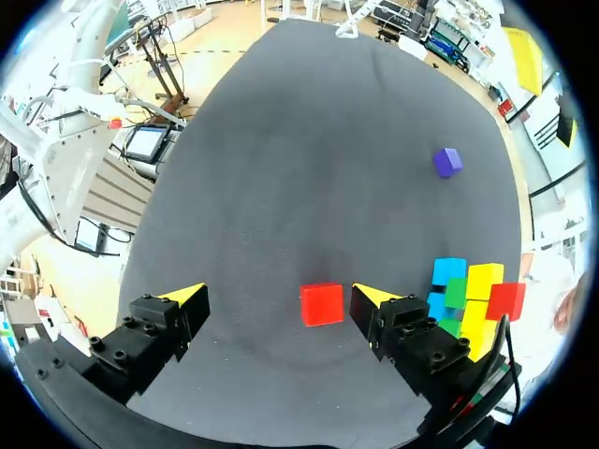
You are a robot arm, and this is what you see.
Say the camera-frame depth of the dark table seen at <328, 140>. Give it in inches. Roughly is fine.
8
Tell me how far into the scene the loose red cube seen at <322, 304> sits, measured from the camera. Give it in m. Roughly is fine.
0.14
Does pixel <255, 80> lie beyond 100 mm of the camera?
yes
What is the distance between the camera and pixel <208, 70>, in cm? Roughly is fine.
124
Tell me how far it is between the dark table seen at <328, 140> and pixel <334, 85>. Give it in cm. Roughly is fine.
11
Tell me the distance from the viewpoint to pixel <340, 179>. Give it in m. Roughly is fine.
0.19
